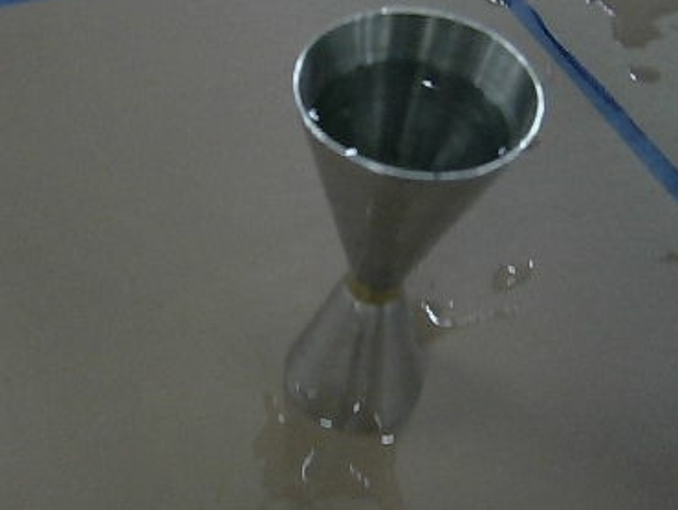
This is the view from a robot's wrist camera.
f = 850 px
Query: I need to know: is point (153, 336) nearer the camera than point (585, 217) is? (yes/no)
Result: Yes
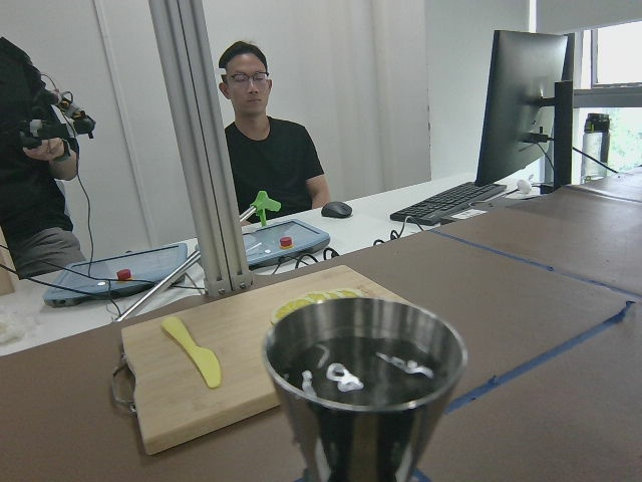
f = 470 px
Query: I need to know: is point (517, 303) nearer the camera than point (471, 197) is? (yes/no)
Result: Yes
